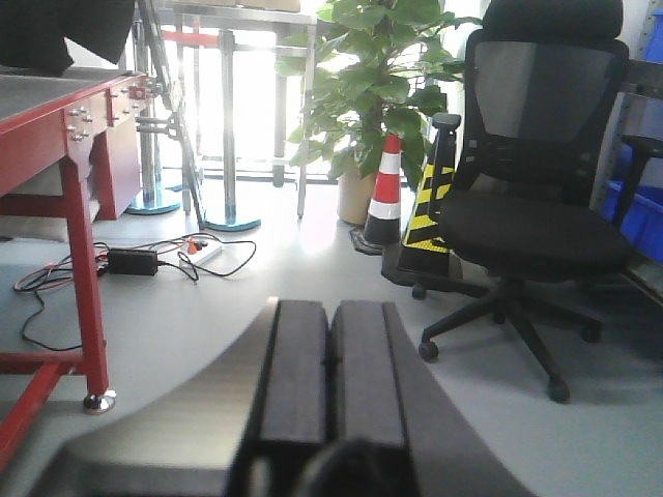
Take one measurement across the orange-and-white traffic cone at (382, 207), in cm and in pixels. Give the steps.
Real span ≈ 43.3 cm
Endpoints: (381, 245), (385, 145)
Apparent span = √((385 - 381)² + (245 - 145)²) = 100 px
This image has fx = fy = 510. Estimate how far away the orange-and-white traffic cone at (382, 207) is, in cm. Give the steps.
Depth = focal length · real span / apparent span = 510 · 43.3 / 100 = 220.8 cm
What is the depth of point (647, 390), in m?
1.469
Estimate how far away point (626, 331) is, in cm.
175.9
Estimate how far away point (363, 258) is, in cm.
217.4
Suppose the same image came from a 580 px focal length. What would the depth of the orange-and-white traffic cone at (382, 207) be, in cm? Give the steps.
Depth = focal length · real span / apparent span = 580 · 43.3 / 100 = 251.1 cm
